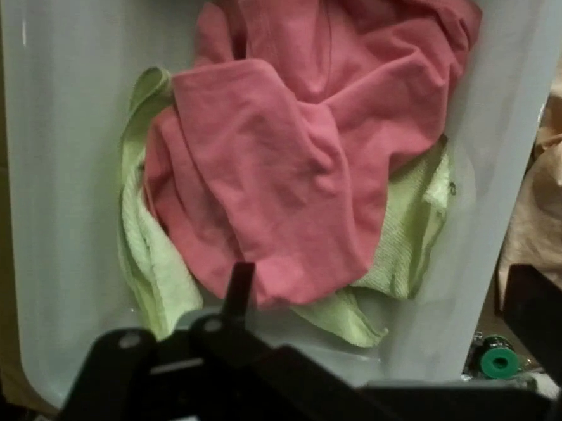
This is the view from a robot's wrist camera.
The point at <396, 234> and the pink shirt near <280, 163>: which of them is farther from the lens?
=> The point at <396, 234>
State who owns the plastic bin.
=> I can't tell who owns the bin from this photo.
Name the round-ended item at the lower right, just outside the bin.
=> A green and silver spool-like object
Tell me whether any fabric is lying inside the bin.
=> Yes, there is fabric lying inside the bin.
